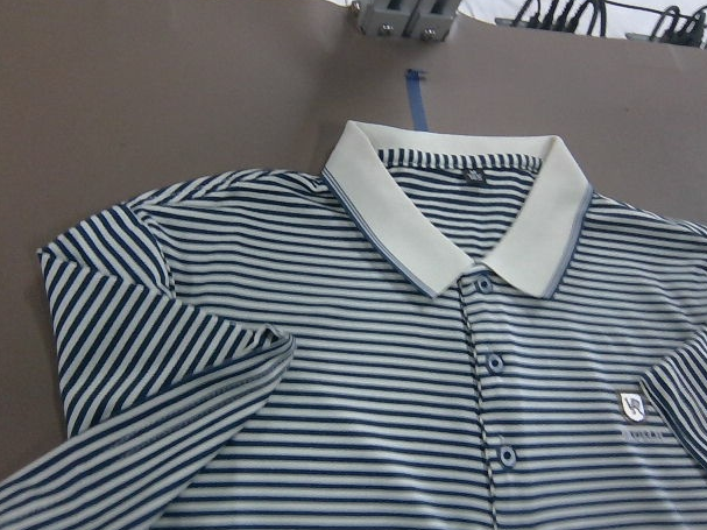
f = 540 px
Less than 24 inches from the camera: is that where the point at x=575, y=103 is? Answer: yes
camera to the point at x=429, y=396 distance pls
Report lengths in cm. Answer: The depth is 29.0 centimeters.
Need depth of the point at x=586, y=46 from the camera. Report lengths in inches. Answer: I'd estimate 17.9 inches.
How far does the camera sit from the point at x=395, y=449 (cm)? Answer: Somewhere near 27.2 centimeters.
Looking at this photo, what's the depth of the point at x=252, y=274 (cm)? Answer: The point at x=252, y=274 sits about 29.3 centimeters away.
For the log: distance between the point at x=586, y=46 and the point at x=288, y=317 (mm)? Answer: They're about 352 millimeters apart.
